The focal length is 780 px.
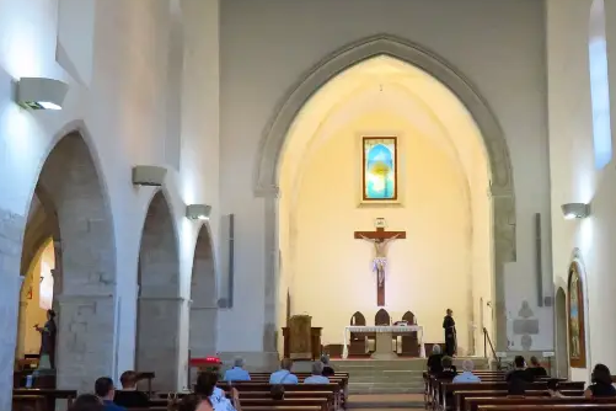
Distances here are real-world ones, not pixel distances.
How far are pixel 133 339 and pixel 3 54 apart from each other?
4175mm

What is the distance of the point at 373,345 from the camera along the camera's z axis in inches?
753

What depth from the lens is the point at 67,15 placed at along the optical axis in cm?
833

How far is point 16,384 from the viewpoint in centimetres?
1112

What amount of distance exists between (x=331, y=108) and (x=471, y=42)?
4851mm

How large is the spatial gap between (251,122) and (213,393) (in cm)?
1082

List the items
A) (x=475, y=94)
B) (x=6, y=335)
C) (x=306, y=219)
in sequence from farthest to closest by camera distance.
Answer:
(x=306, y=219) > (x=475, y=94) > (x=6, y=335)

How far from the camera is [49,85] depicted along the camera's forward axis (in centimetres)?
641

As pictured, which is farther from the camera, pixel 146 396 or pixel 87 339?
pixel 87 339

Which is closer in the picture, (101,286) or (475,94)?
(101,286)

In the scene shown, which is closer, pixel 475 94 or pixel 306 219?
pixel 475 94

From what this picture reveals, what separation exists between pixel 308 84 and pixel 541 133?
466 cm

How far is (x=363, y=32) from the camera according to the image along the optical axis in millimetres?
15424

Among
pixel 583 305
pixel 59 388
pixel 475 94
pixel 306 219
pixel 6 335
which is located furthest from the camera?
pixel 306 219

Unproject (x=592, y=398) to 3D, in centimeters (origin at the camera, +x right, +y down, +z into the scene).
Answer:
(245, 166, 646)

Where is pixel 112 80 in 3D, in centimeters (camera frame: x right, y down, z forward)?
(-215, -138, 898)

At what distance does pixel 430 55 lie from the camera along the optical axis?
15.2 metres

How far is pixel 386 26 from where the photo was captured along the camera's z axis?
15391mm

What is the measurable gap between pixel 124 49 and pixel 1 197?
3.63 metres

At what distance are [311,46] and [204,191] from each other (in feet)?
12.4

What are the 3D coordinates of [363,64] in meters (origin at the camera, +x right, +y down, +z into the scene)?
(1.13, -2.83, 15.76)

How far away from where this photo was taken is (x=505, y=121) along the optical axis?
1499cm

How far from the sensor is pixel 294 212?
2096 cm
